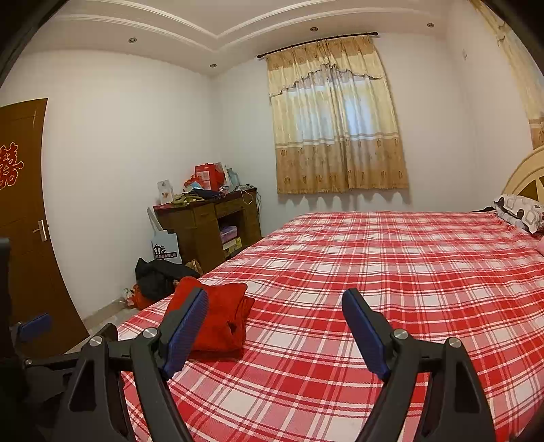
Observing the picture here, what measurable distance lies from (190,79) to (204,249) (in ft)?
7.291

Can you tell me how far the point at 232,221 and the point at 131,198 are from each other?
115.2 cm

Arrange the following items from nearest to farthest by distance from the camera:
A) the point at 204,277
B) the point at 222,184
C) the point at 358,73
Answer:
the point at 204,277
the point at 358,73
the point at 222,184

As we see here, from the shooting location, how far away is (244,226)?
2376mm

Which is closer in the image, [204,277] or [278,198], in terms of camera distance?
[204,277]

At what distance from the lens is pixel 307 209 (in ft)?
7.838

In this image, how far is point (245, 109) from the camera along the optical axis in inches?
92.58

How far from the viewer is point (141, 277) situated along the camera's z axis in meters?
1.554

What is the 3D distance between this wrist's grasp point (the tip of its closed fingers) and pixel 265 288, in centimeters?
42.9

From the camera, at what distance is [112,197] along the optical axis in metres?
1.437

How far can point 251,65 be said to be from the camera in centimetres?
213.2

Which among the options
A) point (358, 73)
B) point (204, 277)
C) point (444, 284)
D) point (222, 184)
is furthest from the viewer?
point (222, 184)

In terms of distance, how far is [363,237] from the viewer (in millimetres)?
841

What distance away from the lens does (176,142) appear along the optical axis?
203.1 centimetres

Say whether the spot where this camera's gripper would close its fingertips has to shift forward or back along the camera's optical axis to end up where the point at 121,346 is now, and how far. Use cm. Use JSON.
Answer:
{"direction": "back", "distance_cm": 6.4}

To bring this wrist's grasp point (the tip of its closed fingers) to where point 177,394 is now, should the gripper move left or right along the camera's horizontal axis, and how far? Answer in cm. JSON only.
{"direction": "left", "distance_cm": 15.1}

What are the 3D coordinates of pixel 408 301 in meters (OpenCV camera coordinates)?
(0.301, 0.151, 0.384)

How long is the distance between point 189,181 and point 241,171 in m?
0.713

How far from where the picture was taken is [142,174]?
1.705 m

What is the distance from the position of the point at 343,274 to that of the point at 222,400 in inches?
17.95

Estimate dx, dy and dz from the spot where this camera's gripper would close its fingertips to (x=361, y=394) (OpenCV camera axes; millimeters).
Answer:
(120, 186, 78)

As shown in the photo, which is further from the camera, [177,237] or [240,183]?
[240,183]

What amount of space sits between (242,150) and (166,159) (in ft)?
3.240

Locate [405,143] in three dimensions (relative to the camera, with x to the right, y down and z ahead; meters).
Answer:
(1.353, -0.919, 1.701)

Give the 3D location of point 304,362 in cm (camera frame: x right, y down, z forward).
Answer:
(4.9, 20.9, 29.2)

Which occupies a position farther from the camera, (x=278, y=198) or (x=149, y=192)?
(x=278, y=198)

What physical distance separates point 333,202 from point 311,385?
215.9 centimetres
